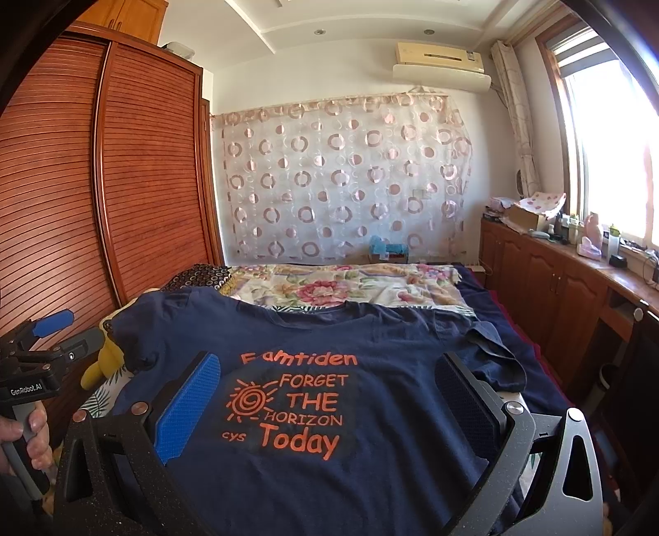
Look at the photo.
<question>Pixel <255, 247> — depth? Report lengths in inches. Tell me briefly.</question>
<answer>The camera sees pixel <255, 247> at a depth of 90.3 inches.</answer>
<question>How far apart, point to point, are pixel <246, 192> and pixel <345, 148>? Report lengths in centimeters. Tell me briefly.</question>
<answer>The real-world distance between pixel <246, 192> and pixel <345, 148> is approximately 95.3 centimeters.</answer>
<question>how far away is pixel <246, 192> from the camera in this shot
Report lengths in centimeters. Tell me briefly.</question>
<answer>From where the picture was taken, pixel <246, 192> is about 211.9 centimeters away.</answer>
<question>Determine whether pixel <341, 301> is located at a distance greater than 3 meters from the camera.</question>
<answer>no</answer>
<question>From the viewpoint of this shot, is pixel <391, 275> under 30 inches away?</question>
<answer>no</answer>
